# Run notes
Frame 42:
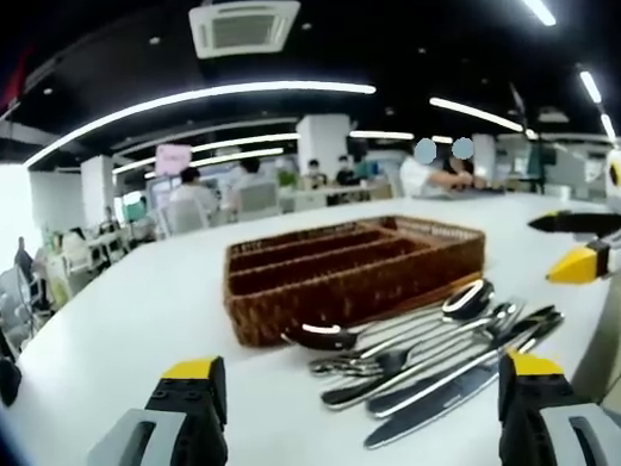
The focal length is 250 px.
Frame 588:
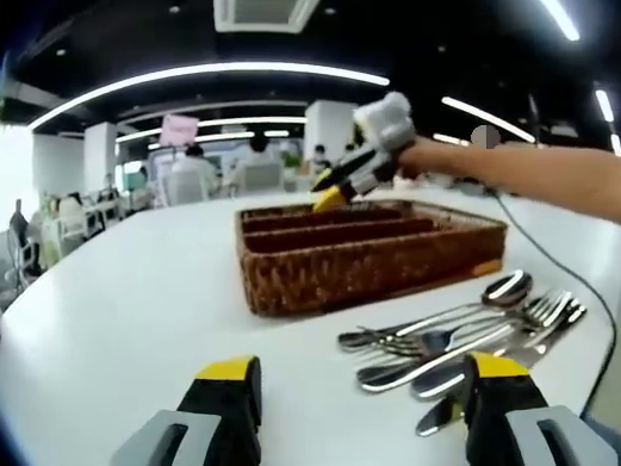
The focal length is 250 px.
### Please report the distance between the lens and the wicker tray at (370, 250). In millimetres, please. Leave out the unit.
206

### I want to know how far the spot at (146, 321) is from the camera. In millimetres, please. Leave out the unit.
184

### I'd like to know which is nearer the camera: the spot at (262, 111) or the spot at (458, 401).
spot at (458, 401)

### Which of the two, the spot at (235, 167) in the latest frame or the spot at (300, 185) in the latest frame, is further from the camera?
spot at (300, 185) in the latest frame

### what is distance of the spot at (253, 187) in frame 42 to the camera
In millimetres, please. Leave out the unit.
2449

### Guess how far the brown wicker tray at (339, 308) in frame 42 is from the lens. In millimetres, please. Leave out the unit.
232

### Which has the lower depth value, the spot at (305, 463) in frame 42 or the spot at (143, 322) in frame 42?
spot at (305, 463) in frame 42

